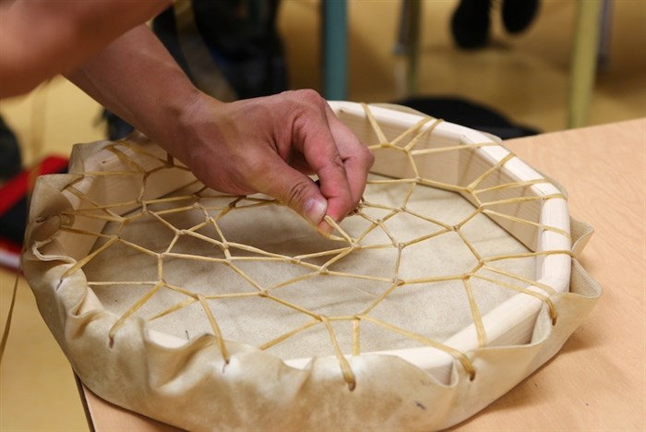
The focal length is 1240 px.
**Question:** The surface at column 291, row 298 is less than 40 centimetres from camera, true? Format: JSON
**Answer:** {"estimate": false}

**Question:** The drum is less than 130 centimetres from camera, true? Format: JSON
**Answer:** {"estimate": true}

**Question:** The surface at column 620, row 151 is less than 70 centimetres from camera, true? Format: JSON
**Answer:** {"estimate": false}

